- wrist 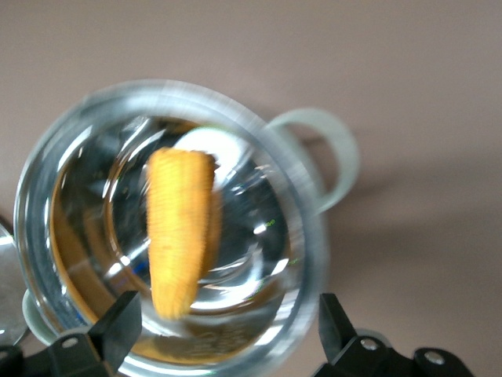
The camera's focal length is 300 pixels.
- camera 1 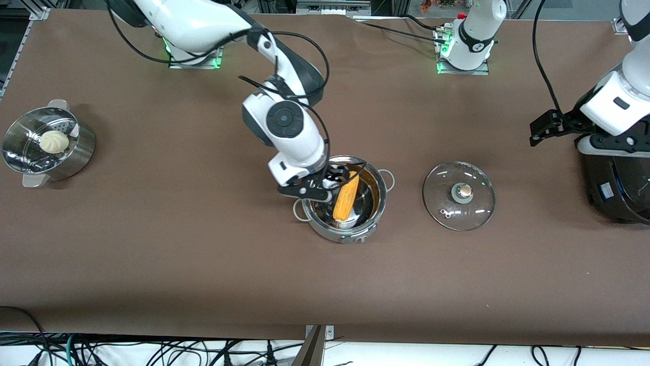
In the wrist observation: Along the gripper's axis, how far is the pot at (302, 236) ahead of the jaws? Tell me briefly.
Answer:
52 millimeters forward.
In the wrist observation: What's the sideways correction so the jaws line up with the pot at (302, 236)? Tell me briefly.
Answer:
Best guess: 46 millimeters right.
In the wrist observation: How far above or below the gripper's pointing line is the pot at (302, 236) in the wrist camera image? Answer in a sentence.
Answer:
Moving 21 millimeters up aligns it.
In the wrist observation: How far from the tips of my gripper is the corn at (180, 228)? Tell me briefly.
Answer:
About 92 millimeters straight-line.
